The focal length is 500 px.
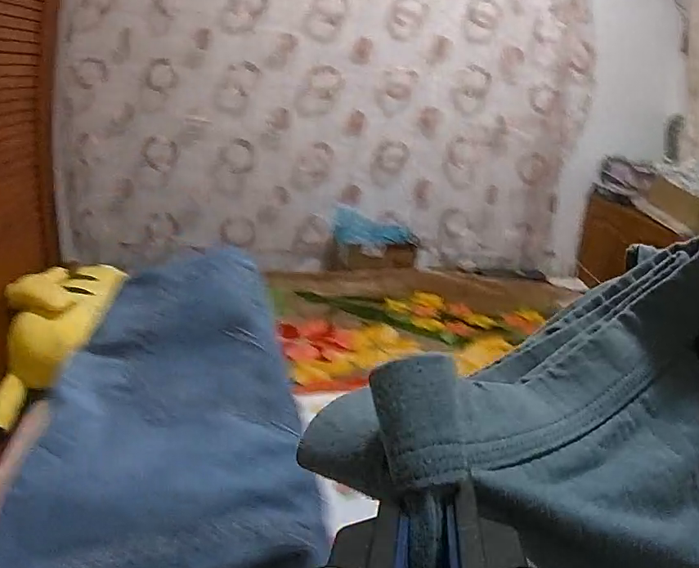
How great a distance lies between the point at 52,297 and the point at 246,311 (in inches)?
28.39

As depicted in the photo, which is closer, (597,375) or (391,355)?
(597,375)

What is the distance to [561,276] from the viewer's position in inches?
89.95

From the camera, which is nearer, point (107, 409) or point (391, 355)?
point (107, 409)

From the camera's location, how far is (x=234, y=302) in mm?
322

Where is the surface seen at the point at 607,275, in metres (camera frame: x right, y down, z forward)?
(1.136, -0.064, 2.051)

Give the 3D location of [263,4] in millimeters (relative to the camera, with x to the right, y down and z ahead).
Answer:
(-377, -1123, 1797)

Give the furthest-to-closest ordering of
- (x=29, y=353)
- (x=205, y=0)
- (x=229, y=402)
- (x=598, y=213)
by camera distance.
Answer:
(x=598, y=213), (x=205, y=0), (x=29, y=353), (x=229, y=402)

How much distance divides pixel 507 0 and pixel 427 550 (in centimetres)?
229.1

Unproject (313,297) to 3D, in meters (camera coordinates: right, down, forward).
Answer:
(-0.097, 0.034, 1.363)

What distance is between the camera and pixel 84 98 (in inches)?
71.80

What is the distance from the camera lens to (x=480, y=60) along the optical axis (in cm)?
197.0

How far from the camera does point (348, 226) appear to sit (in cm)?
211.0

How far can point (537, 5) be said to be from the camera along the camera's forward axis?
1.886 metres

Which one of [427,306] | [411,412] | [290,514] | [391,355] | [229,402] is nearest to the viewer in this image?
[411,412]

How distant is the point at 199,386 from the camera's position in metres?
0.275

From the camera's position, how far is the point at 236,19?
5.919ft

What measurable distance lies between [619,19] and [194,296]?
2423mm

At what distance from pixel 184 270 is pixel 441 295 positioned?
1.143 metres

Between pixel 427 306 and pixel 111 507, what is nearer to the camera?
pixel 111 507

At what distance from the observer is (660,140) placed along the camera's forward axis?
2.132 meters

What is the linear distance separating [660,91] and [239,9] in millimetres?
1962

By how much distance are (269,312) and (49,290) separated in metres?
0.743
